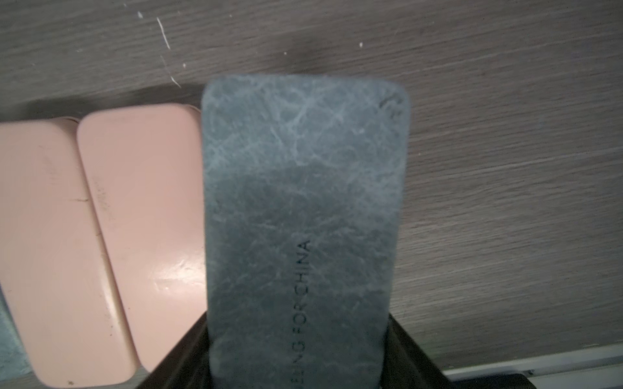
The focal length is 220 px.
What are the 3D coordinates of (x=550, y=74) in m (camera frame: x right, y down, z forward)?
(0.153, -0.070, 0.134)

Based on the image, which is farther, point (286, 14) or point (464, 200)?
point (464, 200)

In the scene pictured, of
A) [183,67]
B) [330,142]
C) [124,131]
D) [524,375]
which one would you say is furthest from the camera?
[524,375]

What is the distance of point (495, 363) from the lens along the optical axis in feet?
0.585

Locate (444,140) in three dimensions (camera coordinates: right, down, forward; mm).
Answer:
(93, -34, 143)

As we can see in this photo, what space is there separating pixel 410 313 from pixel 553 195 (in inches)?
4.90

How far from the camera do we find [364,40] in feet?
0.433

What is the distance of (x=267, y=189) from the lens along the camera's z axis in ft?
0.200

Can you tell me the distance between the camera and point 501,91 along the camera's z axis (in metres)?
0.136

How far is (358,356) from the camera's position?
6.8 cm

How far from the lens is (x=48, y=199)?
12.2 centimetres

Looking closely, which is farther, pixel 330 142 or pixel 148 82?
pixel 148 82

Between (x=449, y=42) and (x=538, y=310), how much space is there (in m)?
0.195

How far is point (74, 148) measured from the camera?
0.117m

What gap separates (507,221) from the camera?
15.3 centimetres

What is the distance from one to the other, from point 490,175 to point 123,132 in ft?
0.738

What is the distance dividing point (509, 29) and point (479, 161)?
2.89 inches
